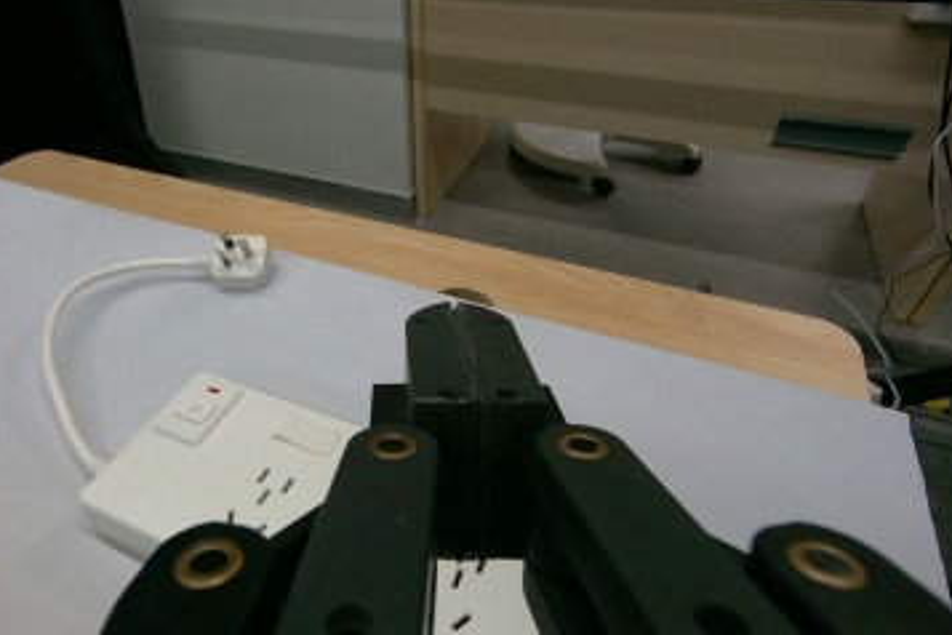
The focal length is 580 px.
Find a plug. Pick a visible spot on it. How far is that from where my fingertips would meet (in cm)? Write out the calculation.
Where the fingertips would meet: at (449, 359), depth ≈ 11.2 cm
Plug: at (241, 262), depth ≈ 38.9 cm
Ahead = object depth - fingertip depth = 38.9 - 11.2 = 27.7 cm
Right of the fingertips ≈ -11.8 cm
Down from the fingertips ≈ -4.4 cm
Distance = √(ahead² + right² + down²) = √(27.7² + (-11.8)² + (-4.4)²) = 30.4 cm
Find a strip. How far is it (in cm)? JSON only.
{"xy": [228, 462], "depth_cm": 25.8}
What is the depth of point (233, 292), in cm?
39.6
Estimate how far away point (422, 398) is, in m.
0.081
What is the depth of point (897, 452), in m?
0.279
